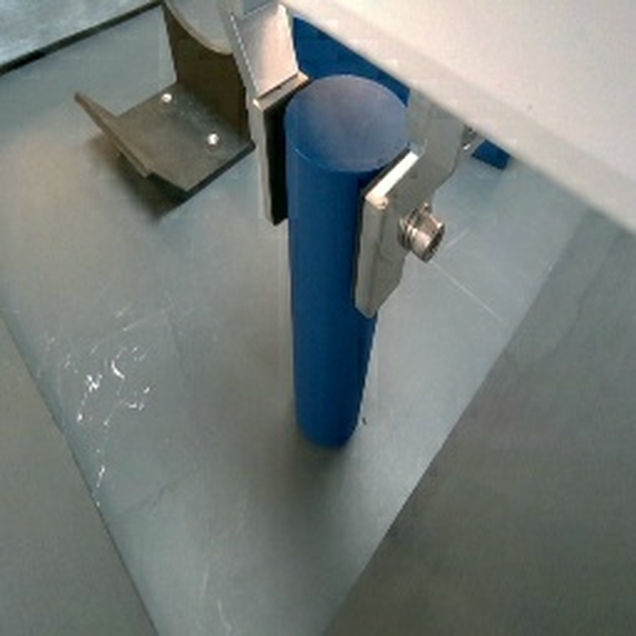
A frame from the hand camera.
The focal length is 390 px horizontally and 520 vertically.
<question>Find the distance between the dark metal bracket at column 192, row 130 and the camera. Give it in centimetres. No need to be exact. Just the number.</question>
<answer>36</answer>
